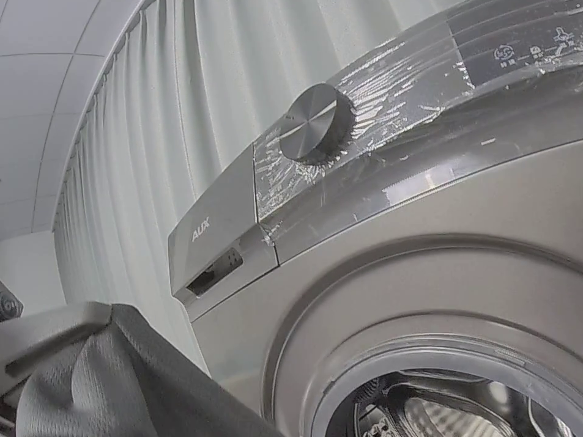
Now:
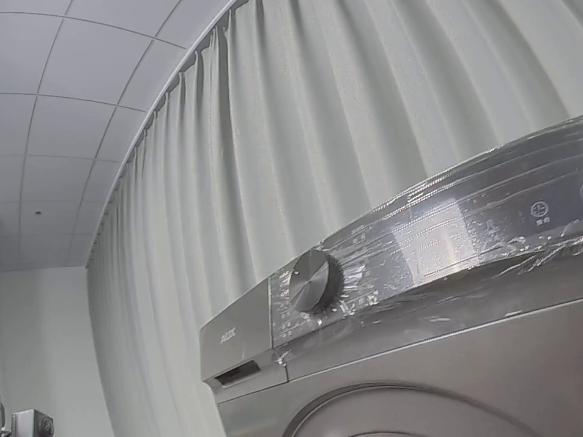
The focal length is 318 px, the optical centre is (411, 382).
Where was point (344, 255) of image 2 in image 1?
[357, 88]
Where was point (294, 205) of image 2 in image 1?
[271, 120]
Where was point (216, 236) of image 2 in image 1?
[186, 166]
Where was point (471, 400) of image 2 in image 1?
[540, 250]
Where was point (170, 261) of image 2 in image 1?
[139, 204]
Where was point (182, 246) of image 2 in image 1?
[150, 184]
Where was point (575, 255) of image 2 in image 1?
out of view
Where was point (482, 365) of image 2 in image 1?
[557, 200]
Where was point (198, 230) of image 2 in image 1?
[166, 164]
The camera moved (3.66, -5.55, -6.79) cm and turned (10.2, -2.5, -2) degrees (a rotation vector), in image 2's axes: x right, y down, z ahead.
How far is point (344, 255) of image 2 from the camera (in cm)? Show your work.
Match in image 1: (357, 88)
Lens distortion: too large to triangulate
Depth by eye ~ 26.8 cm
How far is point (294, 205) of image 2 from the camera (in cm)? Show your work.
Match in image 1: (271, 120)
Lens distortion: too large to triangulate
Depth by eye ~ 94.8 cm
